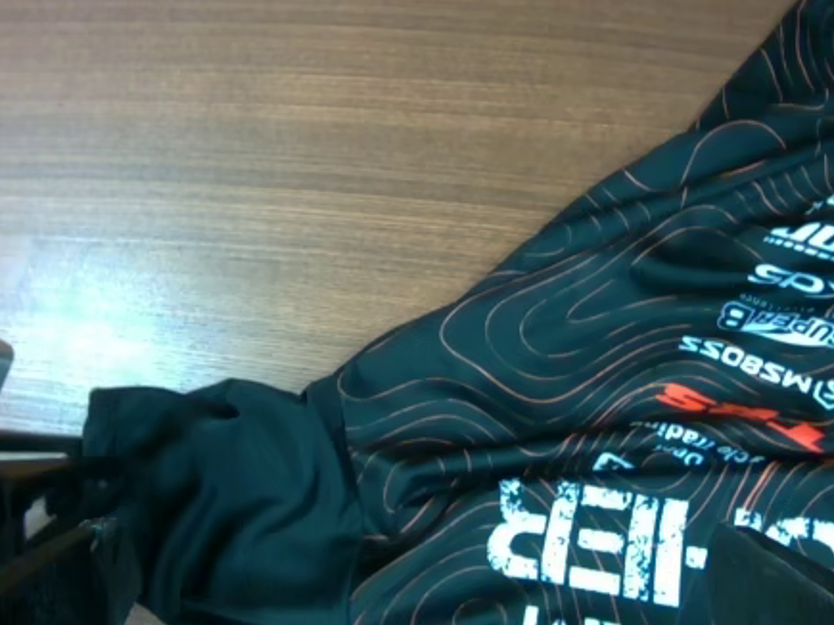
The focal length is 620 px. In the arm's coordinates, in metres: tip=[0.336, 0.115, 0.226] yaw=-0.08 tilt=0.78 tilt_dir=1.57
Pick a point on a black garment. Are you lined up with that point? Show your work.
Black garment: pixel (739, 353)
Spot straight below the gripper: (458, 552)
Offset right in the picture ≈ 0.150 m
Offset up in the picture ≈ 0.099 m
Picture right, in the arm's axes = (cos(yaw), sin(yaw)) = (cos(-0.08), sin(-0.08)) = (0.997, -0.080)
Picture up, in the arm's axes = (-sin(yaw), cos(yaw)) = (0.080, 0.997)
Move = offset right · picture right + offset up · picture up = 0.150 · (0.997, -0.080) + 0.099 · (0.080, 0.997) = (0.157, 0.087) m
New position = tip + move = (0.336, 0.115) + (0.157, 0.087) = (0.493, 0.202) m
Distance to move = √(0.157² + 0.087²) = 0.179 m
Lined up (within 0.02 m)? 0.179 ≥ 0.02, so no
